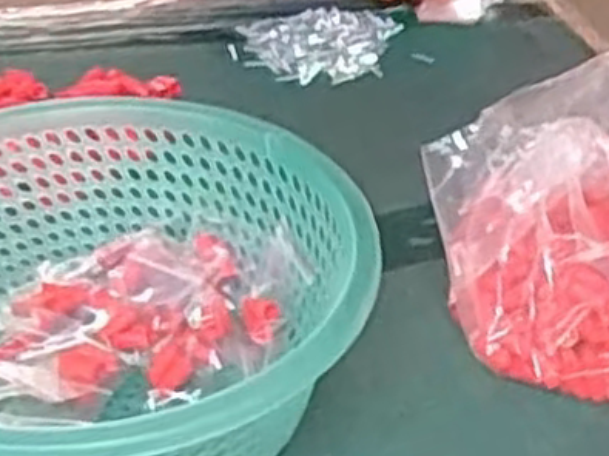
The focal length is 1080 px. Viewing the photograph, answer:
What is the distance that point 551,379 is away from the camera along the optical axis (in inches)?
23.11

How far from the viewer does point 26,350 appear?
598 millimetres

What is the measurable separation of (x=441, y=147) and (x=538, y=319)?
0.142 metres

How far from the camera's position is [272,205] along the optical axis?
2.084ft

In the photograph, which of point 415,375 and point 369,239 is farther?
point 415,375

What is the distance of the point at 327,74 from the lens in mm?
920

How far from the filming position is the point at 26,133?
641 mm

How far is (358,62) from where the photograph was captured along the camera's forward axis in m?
0.932

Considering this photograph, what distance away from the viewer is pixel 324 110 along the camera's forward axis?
89.6cm

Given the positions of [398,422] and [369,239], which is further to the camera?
[398,422]

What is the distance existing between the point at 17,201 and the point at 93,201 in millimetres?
43

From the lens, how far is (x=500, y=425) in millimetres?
578

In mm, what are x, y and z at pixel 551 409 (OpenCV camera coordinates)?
(137, 100, 586)

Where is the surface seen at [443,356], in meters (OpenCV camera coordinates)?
(0.083, 0.077, 0.635)

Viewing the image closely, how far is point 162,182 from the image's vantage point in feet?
2.165

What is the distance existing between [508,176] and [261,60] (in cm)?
32.8

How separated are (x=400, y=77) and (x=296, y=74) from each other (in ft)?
0.286

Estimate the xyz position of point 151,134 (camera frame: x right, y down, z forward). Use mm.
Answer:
(-88, -54, 650)

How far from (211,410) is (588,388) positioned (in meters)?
0.242

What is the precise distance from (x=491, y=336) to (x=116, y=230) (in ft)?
0.777

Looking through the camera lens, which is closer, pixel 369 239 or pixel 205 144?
pixel 369 239
